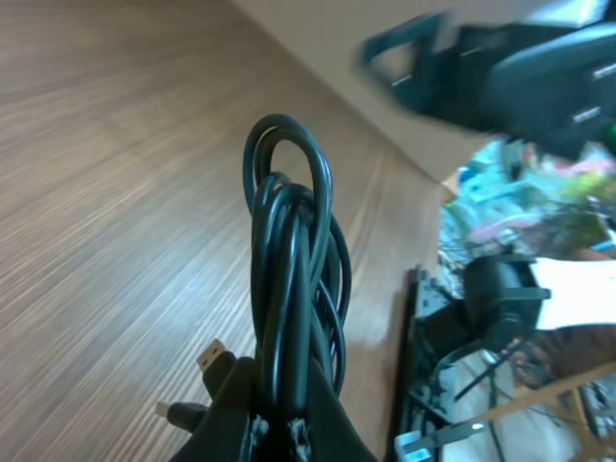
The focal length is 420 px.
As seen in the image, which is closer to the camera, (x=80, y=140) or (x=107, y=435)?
(x=107, y=435)

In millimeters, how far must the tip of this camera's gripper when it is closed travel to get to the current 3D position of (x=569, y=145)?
207

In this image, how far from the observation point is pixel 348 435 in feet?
0.202

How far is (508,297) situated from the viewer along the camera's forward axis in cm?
43.0

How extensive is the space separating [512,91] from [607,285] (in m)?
0.329

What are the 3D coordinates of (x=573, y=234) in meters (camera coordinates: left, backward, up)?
(-1.425, -2.331, -0.017)

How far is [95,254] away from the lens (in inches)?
13.59

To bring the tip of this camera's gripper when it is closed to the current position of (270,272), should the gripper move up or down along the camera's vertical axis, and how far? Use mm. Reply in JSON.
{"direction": "up", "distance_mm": 25}

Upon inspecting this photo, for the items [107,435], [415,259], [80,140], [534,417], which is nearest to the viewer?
[107,435]

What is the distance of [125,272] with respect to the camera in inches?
13.89

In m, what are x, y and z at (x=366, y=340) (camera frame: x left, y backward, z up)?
(-0.068, -0.496, -0.129)

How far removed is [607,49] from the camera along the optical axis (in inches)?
7.99

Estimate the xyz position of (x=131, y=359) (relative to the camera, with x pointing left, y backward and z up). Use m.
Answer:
(0.137, -0.313, -0.100)

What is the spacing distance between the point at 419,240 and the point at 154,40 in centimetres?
53.6

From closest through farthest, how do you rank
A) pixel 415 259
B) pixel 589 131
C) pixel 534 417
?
pixel 589 131 → pixel 415 259 → pixel 534 417

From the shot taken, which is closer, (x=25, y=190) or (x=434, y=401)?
(x=25, y=190)

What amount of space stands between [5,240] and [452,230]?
258.7cm

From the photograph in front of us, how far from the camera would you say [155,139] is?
0.479 metres

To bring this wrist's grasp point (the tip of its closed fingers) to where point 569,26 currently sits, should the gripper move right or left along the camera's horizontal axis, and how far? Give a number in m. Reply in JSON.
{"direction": "right", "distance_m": 0.147}

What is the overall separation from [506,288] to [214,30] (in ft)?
2.126

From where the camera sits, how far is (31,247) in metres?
0.315

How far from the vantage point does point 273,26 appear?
2.936ft

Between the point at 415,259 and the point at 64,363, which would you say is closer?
the point at 64,363

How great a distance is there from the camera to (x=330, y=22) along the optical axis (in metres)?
0.860

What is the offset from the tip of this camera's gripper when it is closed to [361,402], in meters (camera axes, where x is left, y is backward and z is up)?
(-0.062, -0.340, -0.144)

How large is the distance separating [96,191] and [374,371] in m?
0.350

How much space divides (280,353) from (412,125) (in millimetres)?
914
